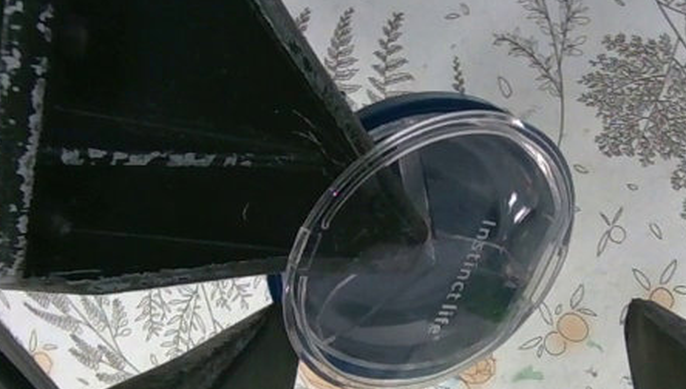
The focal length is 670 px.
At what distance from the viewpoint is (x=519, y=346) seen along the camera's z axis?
26.2 cm

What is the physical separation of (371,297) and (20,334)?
0.236m

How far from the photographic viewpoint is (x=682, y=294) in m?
0.242

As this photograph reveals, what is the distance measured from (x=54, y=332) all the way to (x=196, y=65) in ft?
0.814

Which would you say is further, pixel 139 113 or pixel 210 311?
pixel 210 311

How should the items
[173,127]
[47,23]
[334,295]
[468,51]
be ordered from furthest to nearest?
1. [468,51]
2. [334,295]
3. [173,127]
4. [47,23]

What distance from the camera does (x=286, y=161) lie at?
126 millimetres

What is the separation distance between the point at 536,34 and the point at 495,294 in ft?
0.435

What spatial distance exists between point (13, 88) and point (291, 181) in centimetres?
4.8

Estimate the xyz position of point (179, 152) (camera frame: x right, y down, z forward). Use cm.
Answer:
(-2.6, -0.7, 11.7)

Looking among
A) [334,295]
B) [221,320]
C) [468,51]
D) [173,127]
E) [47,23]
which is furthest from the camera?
[221,320]

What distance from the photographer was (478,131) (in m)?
0.145

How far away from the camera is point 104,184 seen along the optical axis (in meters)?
0.114

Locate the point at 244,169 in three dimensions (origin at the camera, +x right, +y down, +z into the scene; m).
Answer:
(-0.017, -0.004, 0.123)

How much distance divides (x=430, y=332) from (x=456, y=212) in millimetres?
30

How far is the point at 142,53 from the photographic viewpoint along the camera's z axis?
0.352 ft

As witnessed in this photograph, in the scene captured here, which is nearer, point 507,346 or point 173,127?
point 173,127

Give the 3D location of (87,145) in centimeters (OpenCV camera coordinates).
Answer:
(-3.8, -0.7, 10.9)

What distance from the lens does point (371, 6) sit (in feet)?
0.885

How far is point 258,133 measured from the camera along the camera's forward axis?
0.397ft

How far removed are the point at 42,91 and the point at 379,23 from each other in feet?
0.620

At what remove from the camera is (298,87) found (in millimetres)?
120

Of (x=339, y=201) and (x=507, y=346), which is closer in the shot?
(x=339, y=201)
